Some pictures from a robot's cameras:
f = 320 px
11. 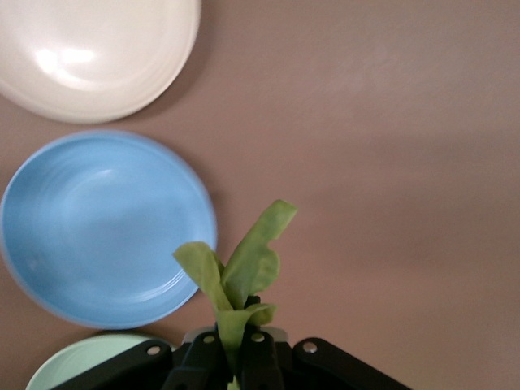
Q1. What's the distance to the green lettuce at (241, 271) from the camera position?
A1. 13.3 centimeters

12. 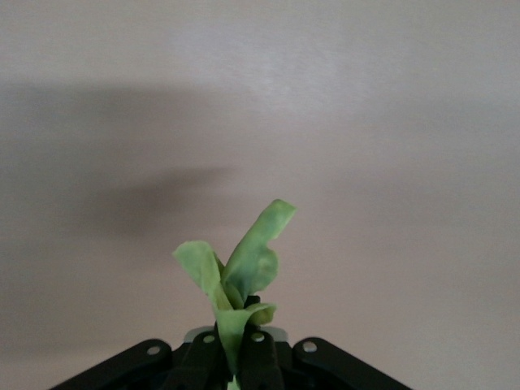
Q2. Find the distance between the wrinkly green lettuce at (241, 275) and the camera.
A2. 15.2 centimeters

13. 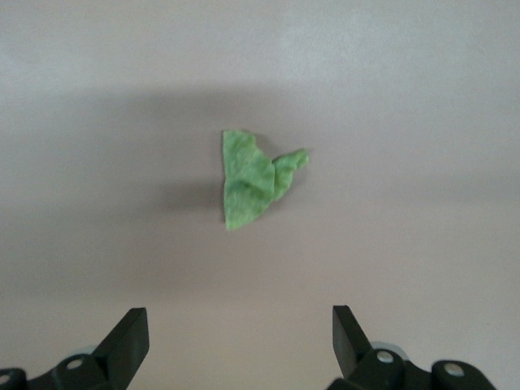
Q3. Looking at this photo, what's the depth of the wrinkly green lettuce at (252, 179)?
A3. 36.5 centimeters

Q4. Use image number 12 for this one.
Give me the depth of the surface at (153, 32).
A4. 25.0 centimeters

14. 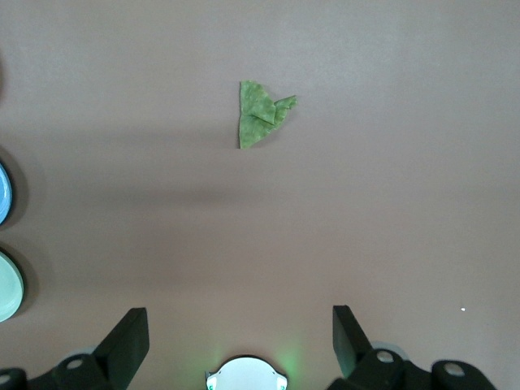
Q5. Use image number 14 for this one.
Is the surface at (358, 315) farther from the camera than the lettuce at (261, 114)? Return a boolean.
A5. true

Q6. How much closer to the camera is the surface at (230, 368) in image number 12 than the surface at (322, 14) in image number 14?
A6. 38.5 centimeters

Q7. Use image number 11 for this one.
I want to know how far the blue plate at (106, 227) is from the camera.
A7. 31.3 centimeters

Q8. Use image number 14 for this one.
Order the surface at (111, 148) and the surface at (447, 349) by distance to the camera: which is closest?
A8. the surface at (111, 148)

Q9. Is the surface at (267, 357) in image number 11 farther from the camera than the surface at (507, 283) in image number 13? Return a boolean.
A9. false

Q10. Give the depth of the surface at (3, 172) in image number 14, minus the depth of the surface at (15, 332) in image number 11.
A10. 22.4 centimeters

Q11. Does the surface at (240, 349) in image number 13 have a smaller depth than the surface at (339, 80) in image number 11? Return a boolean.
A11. false

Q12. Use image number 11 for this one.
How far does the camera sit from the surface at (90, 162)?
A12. 29.5 centimeters

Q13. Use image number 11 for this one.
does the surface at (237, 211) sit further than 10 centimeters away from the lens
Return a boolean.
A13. true

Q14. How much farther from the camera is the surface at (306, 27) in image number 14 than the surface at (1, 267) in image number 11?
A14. 19.1 centimeters

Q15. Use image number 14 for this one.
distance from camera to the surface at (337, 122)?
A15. 55.9 centimeters

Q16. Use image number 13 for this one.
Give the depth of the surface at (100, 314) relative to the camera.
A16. 45.5 centimeters

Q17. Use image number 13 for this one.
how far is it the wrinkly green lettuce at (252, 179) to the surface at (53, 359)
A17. 43.7 centimeters

